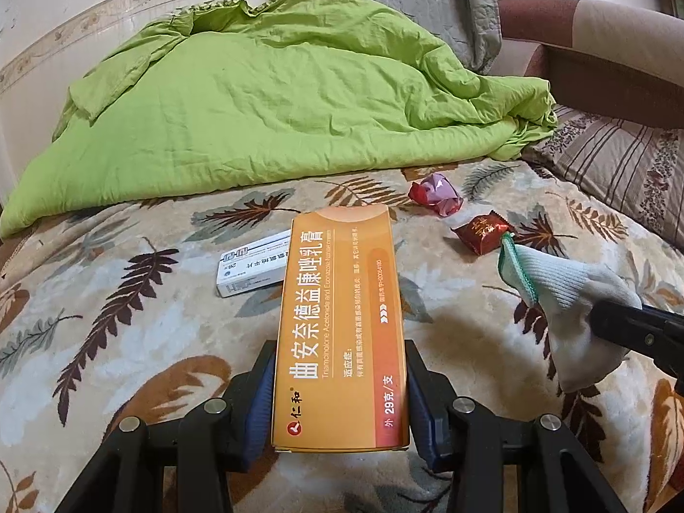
Input: Need to know the nearer one: the leaf-patterned blanket at <121, 326> or the rumpled green quilt at <269, 104>.
Output: The leaf-patterned blanket
Input: Distance of the glove at <566, 306> from the lens? Answer in inches.
Output: Approx. 4.7 in
Input: Need depth of the white medicine box at <249, 263> from the camera. Answer in inches.
Output: Approx. 10.1 in
Input: Width of the orange medicine box at <342, 334> please. Answer in inches.
Output: Approx. 1.8 in
Input: depth of the orange medicine box at <342, 334>
Answer in inches.
Output: Approx. 4.2 in
